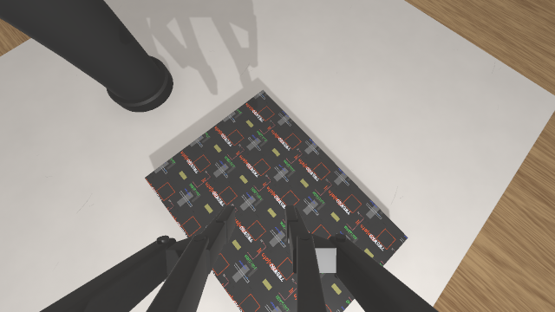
1. Give the straight-line distance between the box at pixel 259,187 and the tool tip. Reply in plain English.
Distance from the fingertips to the box: 11.9 cm.
2. tool tip to the spot at pixel 310,2, in tool frame
Reply in plain English.
The TCP reaches the spot at pixel 310,2 after a tool-frame translation of 7.5 cm right, 29.5 cm up and 28.1 cm forward.
3. If the hand keeps moving straight where it points, how far until the fingertips are level with the spot at pixel 401,142? Reply in plain English.
Measured along the approach axis, the fingertips are short of the spot at pixel 401,142 by 17.9 cm.
4. Relative to where the hand is now, is the spot at pixel 401,142 left or right? Reply in plain English.
Measured against the claw, the spot at pixel 401,142 lies right.
